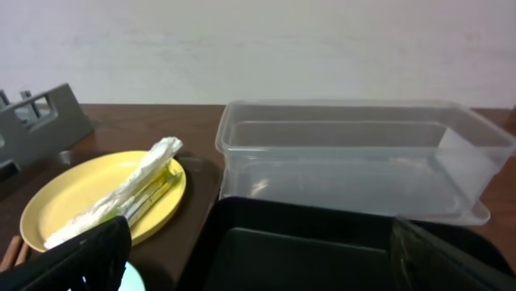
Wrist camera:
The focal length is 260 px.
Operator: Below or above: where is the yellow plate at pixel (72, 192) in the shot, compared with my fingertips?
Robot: Above
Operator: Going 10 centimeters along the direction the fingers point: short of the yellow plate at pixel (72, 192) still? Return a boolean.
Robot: True
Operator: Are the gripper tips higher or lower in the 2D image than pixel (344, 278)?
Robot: Higher
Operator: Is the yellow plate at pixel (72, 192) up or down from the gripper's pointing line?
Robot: Down
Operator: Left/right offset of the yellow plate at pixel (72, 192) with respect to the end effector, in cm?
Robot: Left 25.0 centimeters
